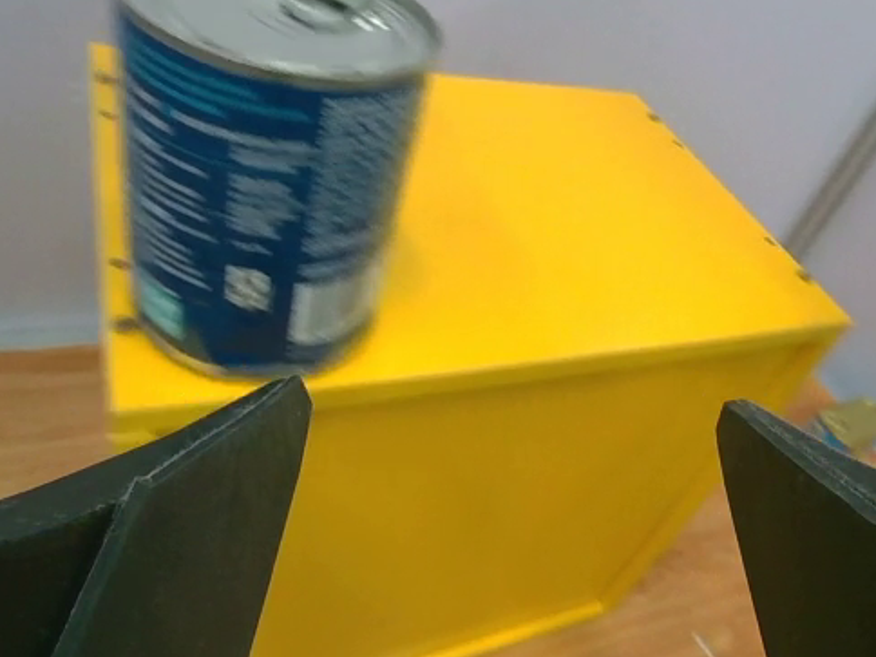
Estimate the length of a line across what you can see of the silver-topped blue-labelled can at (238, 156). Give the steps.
True size ≈ 7.5 cm
Edge pixels: (127, 156), (406, 156)
Apparent size = 406 - 127 = 279 px
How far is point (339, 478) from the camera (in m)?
0.287
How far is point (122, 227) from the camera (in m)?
0.263
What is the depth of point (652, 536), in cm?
51.7
